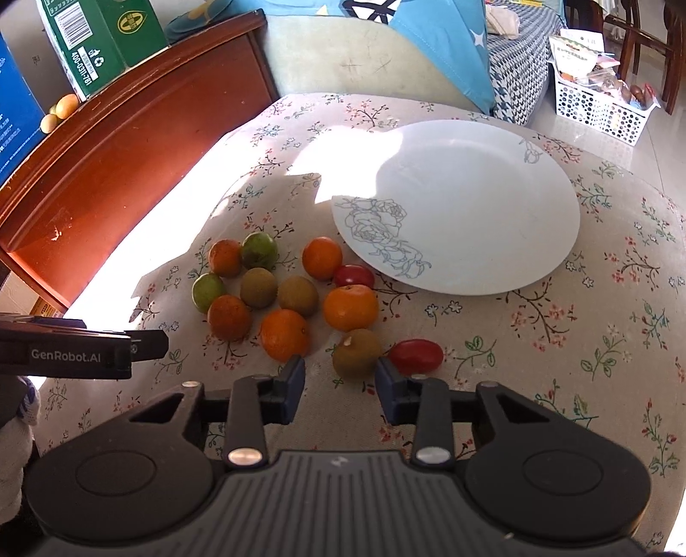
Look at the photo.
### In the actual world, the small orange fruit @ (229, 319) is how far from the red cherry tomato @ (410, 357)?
about 11.8 cm

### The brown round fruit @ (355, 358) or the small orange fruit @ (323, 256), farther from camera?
the small orange fruit

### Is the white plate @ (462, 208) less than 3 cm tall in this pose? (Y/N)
Y

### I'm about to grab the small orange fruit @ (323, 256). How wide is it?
about 2.9 cm

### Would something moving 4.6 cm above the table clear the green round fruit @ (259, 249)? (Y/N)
Y

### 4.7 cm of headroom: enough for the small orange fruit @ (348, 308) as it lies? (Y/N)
Y

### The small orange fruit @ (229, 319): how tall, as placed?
about 2.5 cm

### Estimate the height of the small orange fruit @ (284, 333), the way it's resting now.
about 2.6 cm

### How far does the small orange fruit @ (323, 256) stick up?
about 2.2 cm

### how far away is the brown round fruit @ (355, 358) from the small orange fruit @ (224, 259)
about 13.4 cm

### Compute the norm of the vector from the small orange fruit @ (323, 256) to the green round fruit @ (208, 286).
about 9.0 cm

